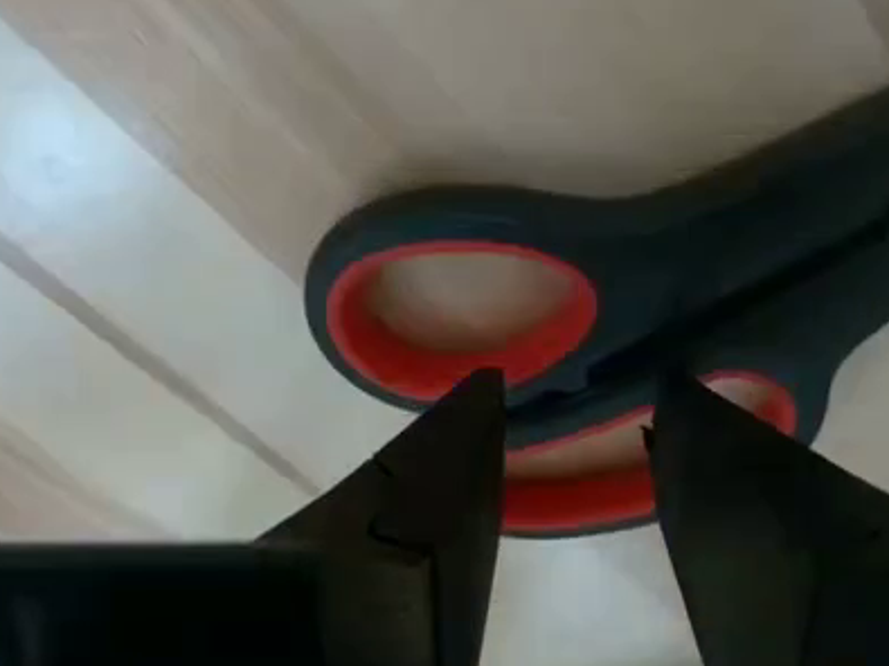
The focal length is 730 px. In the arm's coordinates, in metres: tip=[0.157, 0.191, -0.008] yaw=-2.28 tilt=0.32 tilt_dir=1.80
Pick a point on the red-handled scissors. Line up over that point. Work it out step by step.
Red-handled scissors: pixel (689, 352)
Where the gripper would land: (585, 396)
Offset right in the image ≈ 0.014 m
Offset up in the image ≈ 0.013 m
Image right, in the arm's axes = (cos(yaw), sin(yaw)) = (cos(-2.28), sin(-2.28)) = (-0.651, -0.759)
Image up, in the arm's axes = (-sin(yaw), cos(yaw)) = (0.759, -0.651)
Move = offset right × image right + offset up × image up = 0.014 × (-0.651, -0.759) + 0.013 × (0.759, -0.651) = (0.001, -0.019) m
Goal = tip + move = (0.157, 0.191) + (0.001, -0.019) = (0.158, 0.172) m
Distance to move = √(0.001² + (-0.019)²) = 0.019 m
Lined up before the move (within 0.02 m)? 0.019 < 0.02, so yes
